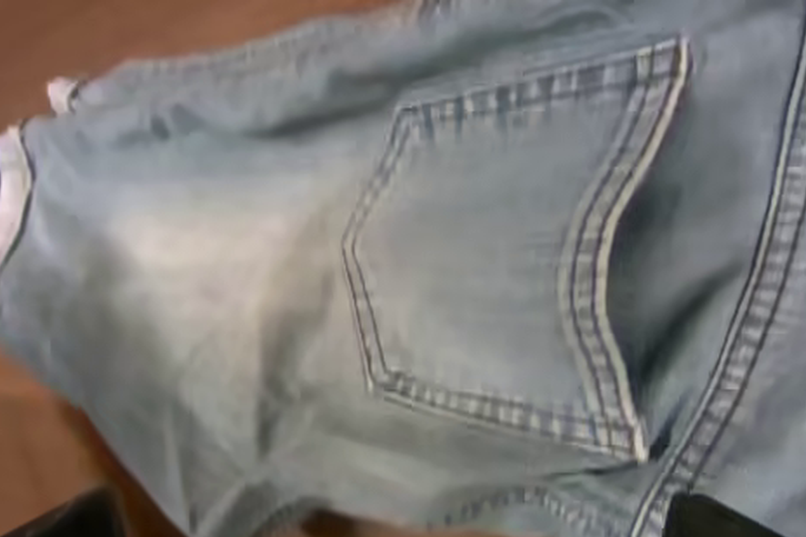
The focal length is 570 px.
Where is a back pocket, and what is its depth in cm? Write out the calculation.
Position in the image: (518, 157)
Edge pixels: (486, 422), (524, 73)
Size in the image = √((524 − 486)² + (422 − 73)²) = 351 px
True size ≈ 14.3 cm
Depth = focal length × true size ÷ size in the image = 570 × 14.3 ÷ 351 = 23.2 cm
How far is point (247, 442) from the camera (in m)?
0.299
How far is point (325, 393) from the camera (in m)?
0.274
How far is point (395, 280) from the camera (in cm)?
25.7
